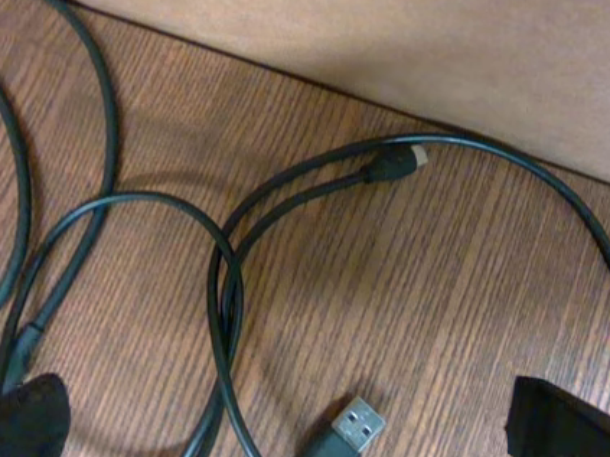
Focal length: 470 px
I'm trying to figure out if the spot at pixel (131, 114) or the beige wall @ (488, 56) is closer to the camera. Which?
beige wall @ (488, 56)

Could you work out the distance between the USB plug @ (343, 438) and the beige wall @ (488, 56)? Measure in cm. Roughly is fine. Number only.
12

Depth reading at the USB plug @ (343, 438)? Measure in cm. Roughly is fine. Number only.
15

